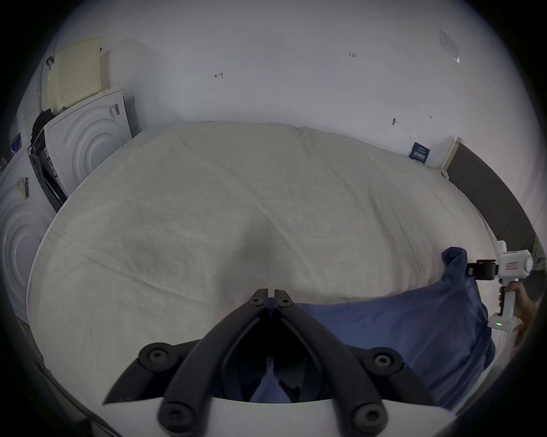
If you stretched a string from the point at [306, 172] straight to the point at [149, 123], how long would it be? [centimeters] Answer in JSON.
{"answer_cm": 108.8}
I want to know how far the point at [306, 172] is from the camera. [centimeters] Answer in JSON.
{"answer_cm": 38.6}
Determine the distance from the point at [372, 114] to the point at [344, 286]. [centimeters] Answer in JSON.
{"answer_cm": 91.5}
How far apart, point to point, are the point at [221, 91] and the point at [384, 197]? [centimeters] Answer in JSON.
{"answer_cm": 86.6}
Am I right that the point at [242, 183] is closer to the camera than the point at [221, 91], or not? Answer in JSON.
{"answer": true}
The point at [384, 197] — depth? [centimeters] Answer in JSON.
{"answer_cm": 36.3}
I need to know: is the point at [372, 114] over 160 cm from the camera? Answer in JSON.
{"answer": false}
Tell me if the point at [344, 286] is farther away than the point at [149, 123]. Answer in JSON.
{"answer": false}
